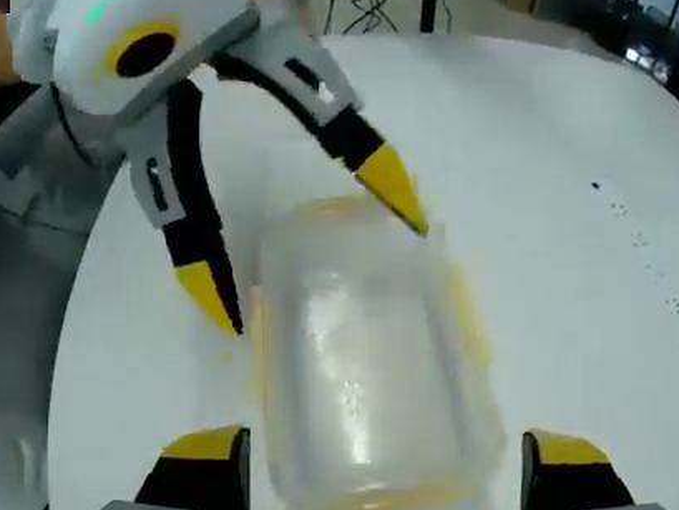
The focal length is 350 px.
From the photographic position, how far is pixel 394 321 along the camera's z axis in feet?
0.81

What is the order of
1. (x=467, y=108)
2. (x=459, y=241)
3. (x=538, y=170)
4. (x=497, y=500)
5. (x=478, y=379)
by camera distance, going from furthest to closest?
(x=467, y=108) > (x=538, y=170) > (x=459, y=241) > (x=478, y=379) > (x=497, y=500)

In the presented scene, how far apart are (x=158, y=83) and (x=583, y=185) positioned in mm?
400

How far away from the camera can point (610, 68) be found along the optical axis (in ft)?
1.91

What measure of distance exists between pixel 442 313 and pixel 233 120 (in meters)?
0.36

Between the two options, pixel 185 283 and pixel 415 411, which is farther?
pixel 415 411

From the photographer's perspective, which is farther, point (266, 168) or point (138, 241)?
point (266, 168)

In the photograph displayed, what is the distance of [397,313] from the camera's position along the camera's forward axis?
0.25 meters

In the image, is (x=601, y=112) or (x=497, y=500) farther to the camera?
(x=601, y=112)

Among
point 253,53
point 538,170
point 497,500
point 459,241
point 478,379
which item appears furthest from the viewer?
point 538,170

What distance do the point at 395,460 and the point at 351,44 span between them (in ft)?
2.13

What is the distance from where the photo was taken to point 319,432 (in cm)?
20.4

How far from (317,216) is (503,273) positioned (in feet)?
0.54

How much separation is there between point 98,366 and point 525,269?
1.213 feet

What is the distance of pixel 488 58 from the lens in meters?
0.53

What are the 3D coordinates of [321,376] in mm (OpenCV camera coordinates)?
(-13, 81, 227)

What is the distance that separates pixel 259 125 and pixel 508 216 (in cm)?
30.8

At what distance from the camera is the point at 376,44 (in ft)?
1.87

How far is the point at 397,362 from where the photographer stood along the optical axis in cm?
22.8

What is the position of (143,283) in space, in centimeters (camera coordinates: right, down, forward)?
(-17.9, 2.2, 28.4)

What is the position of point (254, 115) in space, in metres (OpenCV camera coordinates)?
(-0.114, -0.184, 0.430)

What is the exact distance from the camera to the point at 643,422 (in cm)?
16.9

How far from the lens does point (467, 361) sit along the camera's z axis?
0.22 m
